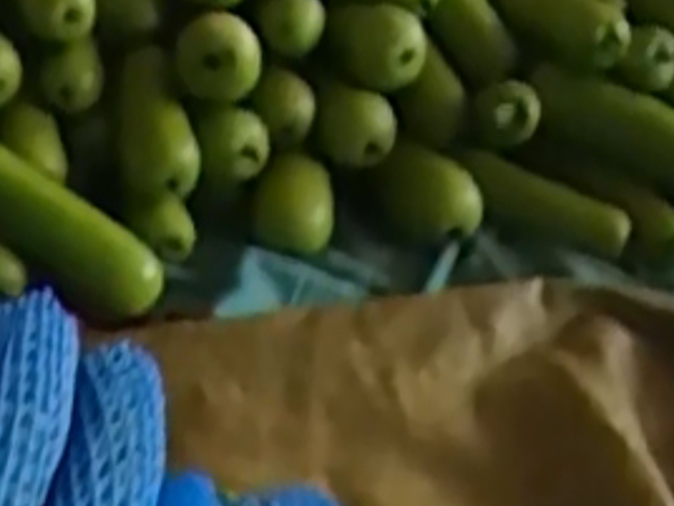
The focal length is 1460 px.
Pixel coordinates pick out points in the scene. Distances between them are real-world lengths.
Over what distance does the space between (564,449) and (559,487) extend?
3.3 centimetres

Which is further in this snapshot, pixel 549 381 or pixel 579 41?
pixel 579 41

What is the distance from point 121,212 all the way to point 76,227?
0.09m

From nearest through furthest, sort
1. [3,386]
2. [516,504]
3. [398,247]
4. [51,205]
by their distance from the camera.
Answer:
[3,386] → [516,504] → [51,205] → [398,247]

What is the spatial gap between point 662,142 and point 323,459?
0.44 metres

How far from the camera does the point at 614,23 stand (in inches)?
53.69

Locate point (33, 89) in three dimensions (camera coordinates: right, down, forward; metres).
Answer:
(-0.259, -0.139, 1.258)

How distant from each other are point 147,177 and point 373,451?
1.018ft

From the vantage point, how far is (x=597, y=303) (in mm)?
1215

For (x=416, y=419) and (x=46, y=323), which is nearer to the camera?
(x=46, y=323)

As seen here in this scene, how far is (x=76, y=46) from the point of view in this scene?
1209 millimetres

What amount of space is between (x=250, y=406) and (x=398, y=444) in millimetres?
116

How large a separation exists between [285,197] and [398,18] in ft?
0.65

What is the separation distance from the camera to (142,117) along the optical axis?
1.20 metres

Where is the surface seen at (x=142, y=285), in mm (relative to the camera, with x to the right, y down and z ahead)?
(-157, 26, 1180)

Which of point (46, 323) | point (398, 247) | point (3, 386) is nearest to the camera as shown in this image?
point (3, 386)

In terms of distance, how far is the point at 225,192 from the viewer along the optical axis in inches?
50.61

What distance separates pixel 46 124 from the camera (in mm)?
1208

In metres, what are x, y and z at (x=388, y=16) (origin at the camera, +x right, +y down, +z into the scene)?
(0.044, -0.202, 1.269)

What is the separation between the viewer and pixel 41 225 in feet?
3.86

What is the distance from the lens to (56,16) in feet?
4.08

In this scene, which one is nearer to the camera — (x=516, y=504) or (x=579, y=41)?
(x=516, y=504)

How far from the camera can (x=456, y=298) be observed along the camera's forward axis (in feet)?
3.75
